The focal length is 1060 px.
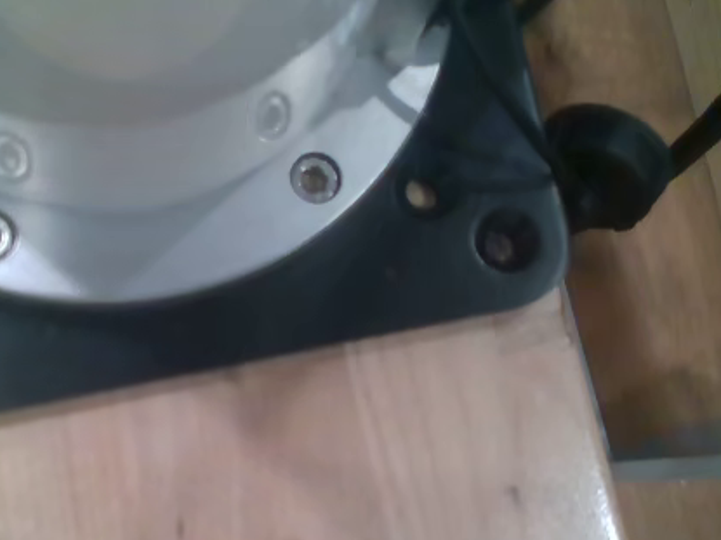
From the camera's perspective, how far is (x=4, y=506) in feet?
0.57

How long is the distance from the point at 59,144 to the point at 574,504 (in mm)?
111

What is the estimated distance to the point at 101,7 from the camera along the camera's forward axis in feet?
0.35

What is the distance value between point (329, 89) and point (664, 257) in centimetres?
89.4

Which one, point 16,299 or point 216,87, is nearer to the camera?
point 216,87

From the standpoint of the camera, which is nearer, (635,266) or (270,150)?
(270,150)

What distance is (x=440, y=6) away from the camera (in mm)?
178

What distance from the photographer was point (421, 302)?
0.622ft

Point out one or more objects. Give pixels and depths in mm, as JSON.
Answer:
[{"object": "wooden table", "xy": [266, 490], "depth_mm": 183}]

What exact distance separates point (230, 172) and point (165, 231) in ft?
0.05

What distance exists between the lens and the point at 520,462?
193mm

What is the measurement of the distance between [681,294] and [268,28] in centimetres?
94.5

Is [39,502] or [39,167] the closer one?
[39,167]

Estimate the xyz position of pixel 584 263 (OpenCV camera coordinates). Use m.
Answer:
(0.208, -0.006, 1.001)

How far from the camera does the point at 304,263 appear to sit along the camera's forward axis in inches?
7.35

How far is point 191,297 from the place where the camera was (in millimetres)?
177

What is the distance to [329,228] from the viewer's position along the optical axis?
18.0cm

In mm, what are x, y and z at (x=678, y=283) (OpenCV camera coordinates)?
(297, 14, 1018)
